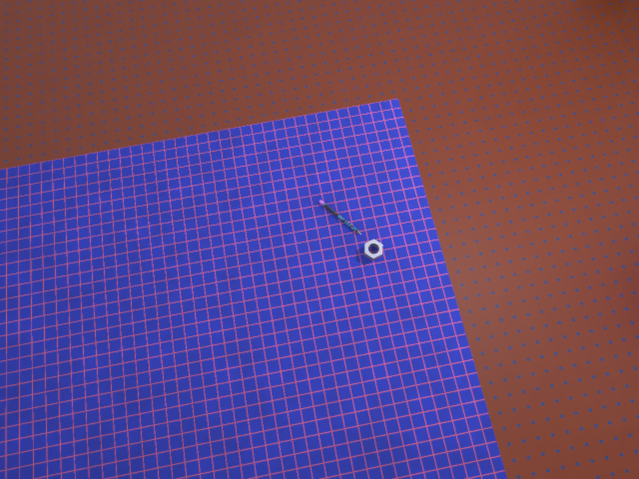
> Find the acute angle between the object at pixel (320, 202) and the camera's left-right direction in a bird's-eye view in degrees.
41 degrees
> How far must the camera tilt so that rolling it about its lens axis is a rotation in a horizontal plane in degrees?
18 degrees
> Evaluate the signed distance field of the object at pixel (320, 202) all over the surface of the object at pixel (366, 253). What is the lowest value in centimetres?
2.7 cm
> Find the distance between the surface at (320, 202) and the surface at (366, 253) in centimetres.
16.3 cm
